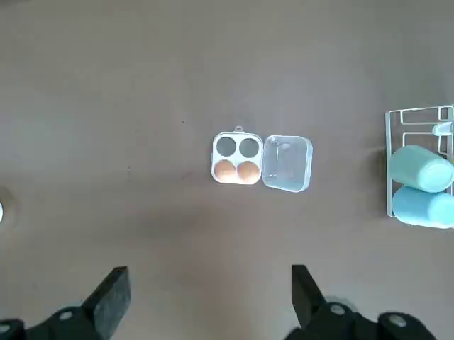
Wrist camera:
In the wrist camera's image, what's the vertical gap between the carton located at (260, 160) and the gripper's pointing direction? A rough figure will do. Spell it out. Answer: up by thirty millimetres
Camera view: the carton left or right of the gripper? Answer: right
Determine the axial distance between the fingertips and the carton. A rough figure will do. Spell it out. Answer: four hundred six millimetres
